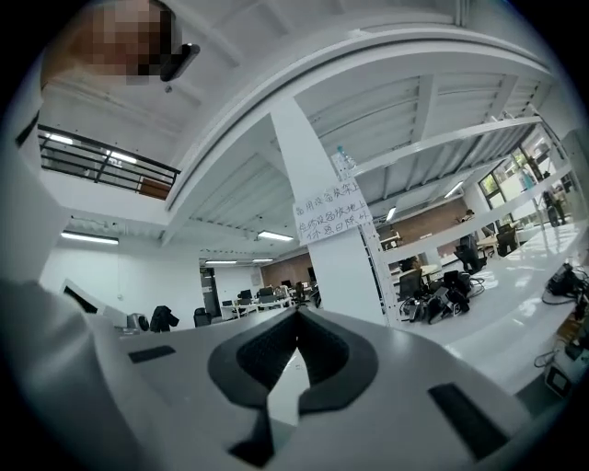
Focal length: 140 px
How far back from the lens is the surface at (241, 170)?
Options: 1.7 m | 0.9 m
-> 1.7 m
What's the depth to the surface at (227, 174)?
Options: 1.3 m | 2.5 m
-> 1.3 m
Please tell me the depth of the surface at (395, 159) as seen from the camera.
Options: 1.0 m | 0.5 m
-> 0.5 m
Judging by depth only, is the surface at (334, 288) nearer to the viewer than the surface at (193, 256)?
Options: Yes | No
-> Yes
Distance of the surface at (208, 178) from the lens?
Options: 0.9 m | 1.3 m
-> 1.3 m
